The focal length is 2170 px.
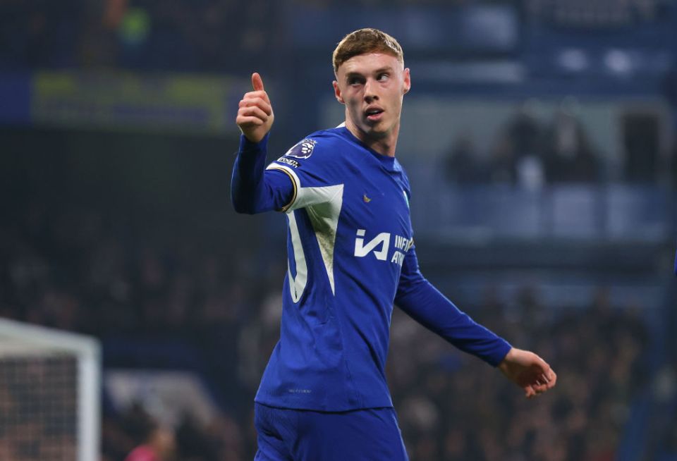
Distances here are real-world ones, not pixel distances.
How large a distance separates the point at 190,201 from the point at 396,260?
1075 inches

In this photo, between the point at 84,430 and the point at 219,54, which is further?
the point at 219,54

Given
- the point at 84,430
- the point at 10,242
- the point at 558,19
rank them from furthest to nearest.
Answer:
the point at 558,19
the point at 10,242
the point at 84,430

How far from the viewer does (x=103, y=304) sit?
27203mm

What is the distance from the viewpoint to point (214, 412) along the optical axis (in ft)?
84.9

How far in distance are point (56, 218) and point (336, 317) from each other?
2510 centimetres

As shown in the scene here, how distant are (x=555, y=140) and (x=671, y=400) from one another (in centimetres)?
762

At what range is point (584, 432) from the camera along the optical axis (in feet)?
74.4

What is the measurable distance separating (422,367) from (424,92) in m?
10.9

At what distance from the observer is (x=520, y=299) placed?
28.5m

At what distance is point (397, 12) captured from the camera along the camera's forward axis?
114ft

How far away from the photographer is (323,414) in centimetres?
563

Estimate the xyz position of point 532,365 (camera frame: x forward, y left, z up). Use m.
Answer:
(6.77, -0.61, -0.42)

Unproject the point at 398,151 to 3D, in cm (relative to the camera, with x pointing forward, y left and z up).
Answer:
(3472, -95, 126)

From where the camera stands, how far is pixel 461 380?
24.6 metres

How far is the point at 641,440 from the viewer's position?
2458cm

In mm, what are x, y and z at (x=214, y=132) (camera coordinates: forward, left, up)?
(32906, 1890, 1483)

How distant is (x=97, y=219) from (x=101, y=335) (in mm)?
4036

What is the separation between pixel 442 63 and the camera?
116ft

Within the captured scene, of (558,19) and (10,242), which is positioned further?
(558,19)

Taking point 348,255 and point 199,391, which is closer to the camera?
point 348,255

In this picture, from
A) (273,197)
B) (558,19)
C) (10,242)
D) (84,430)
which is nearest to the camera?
(273,197)

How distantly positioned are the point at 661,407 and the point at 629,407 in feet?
3.00
